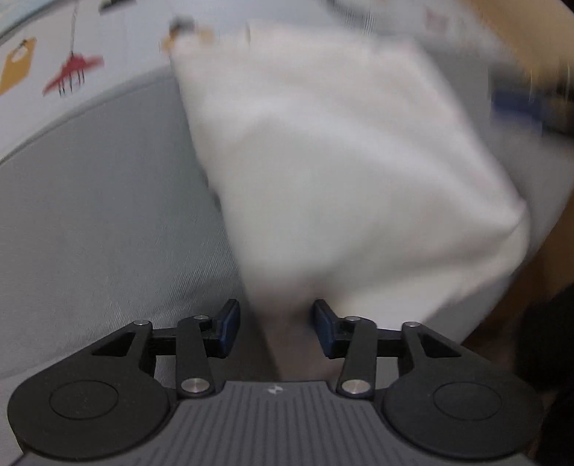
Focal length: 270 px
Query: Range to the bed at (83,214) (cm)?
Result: 15.4 centimetres.
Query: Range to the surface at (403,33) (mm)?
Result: 298 millimetres.
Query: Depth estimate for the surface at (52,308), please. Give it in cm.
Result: 13.4 centimetres.
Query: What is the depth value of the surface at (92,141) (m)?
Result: 0.167 metres.
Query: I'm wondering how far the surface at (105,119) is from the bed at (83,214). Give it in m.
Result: 0.082 metres.
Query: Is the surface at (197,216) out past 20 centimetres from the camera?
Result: No.
